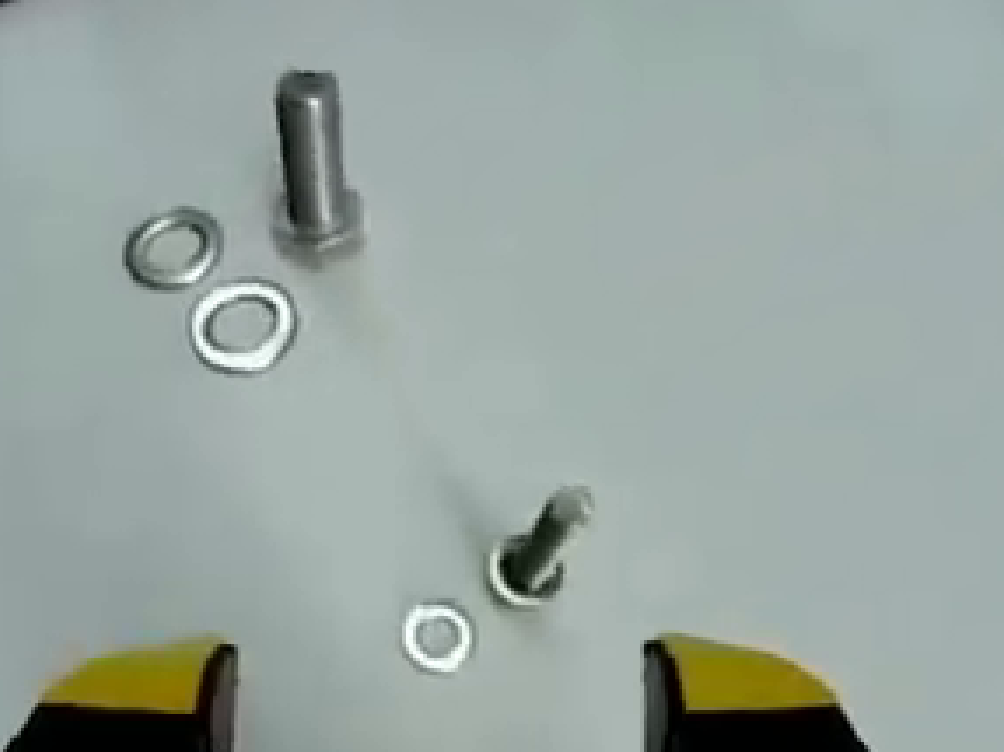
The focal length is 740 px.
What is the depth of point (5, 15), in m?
0.356
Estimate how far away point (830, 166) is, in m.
0.303
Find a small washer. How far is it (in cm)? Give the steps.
Location: (257, 358)
Edges: (190, 327), (295, 327)
Apparent span = 295 - 190 = 105 px
Physical span ≈ 3.6 cm
Distance from the camera = focal length × physical span / apparent span = 740 × 3.6 / 105 = 25.4 cm
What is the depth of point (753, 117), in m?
0.318
